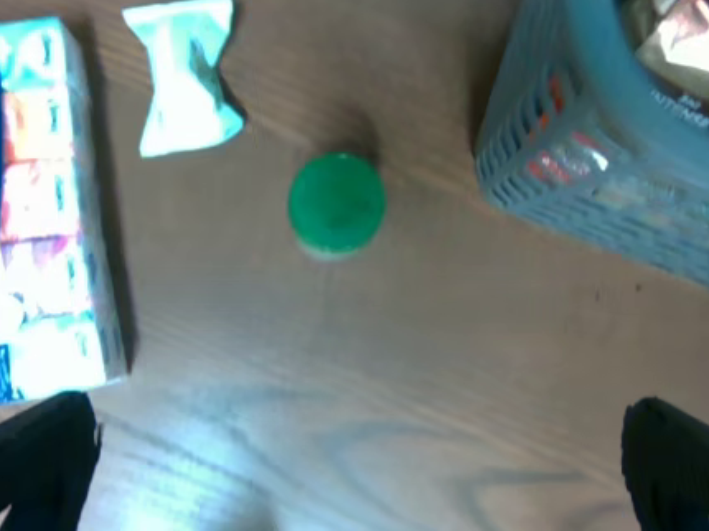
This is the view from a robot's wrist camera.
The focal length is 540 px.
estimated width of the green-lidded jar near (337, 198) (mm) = 65
